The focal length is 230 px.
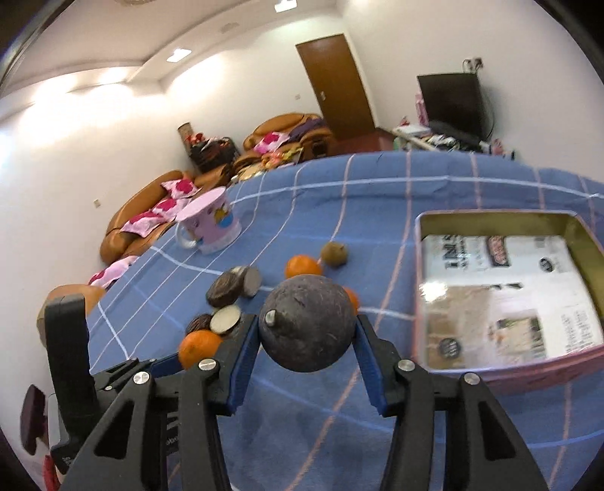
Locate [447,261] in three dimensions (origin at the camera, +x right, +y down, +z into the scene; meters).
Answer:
(0.135, 0.001, 0.191)

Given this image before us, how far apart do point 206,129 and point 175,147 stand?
0.69 metres

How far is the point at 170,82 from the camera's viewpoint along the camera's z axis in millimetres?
2936

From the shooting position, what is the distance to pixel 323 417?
13.1 centimetres

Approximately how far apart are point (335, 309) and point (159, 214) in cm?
256.4

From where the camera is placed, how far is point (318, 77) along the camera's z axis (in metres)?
3.11

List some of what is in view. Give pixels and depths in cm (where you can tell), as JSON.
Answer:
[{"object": "open pink tin", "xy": [506, 372]}, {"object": "kiwi", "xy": [334, 253], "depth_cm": 23.7}, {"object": "dark round fruit", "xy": [307, 328], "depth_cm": 9.2}]

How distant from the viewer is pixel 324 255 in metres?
0.24

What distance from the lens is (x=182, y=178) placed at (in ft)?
10.26

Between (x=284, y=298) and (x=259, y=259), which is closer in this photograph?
(x=284, y=298)

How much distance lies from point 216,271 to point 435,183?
1.031 ft

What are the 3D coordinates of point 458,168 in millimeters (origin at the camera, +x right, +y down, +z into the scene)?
(186, -111, 219)

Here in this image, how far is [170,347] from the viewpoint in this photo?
226mm

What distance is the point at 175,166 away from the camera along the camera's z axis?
3.44 m

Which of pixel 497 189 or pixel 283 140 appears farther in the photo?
pixel 283 140

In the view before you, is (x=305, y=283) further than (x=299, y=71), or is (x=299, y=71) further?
(x=299, y=71)

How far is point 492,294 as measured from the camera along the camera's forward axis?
0.15 meters

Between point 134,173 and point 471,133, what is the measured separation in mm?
4005
